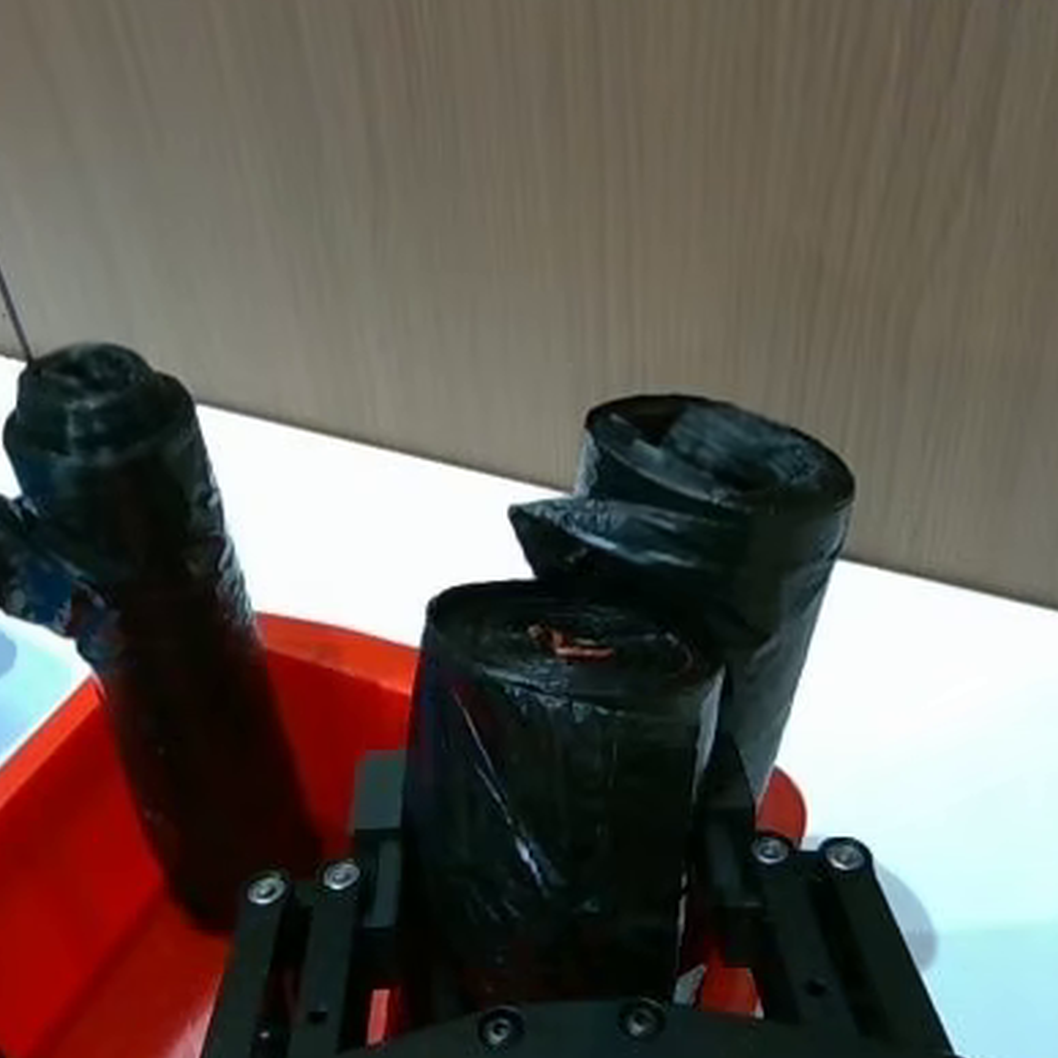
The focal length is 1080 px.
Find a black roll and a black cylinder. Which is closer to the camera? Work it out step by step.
Black roll: pixel (707, 514), depth ≈ 17.3 cm
Black cylinder: pixel (113, 554), depth ≈ 21.5 cm
Compare the depths: 17.3 < 21.5
Answer: black roll
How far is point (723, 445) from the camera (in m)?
0.18
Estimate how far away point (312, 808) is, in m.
0.30
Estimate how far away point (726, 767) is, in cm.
15.7
